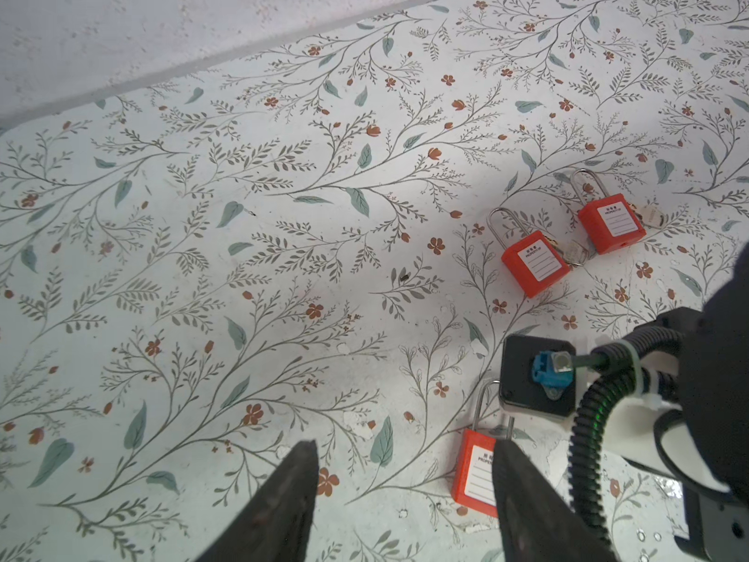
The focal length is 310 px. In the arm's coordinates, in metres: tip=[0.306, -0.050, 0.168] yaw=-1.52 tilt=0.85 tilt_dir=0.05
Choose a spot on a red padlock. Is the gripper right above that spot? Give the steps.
Red padlock: at (473, 476)
Going straight down, the gripper lands at: (402, 431)
Gap right in the picture ~ 0.051 m
Gap up in the picture ~ -0.028 m
Picture right, in the arm's axes = (cos(yaw), sin(yaw)) = (cos(-1.52), sin(-1.52)) = (0.051, -0.999)
Picture up, in the arm's axes = (-sin(yaw), cos(yaw)) = (0.999, 0.051)
Move = gap right * picture right + gap up * picture up = 0.051 * (0.051, -0.999) + (-0.028) * (0.999, 0.051) = (-0.025, -0.052) m
Target = tip + move = (0.306, -0.050) + (-0.025, -0.052) = (0.281, -0.102) m
Distance to move = sqrt((-0.025)**2 + (-0.052)**2) = 0.058 m
Lined up (within 0.02 m)? 0.058 >= 0.02, so no
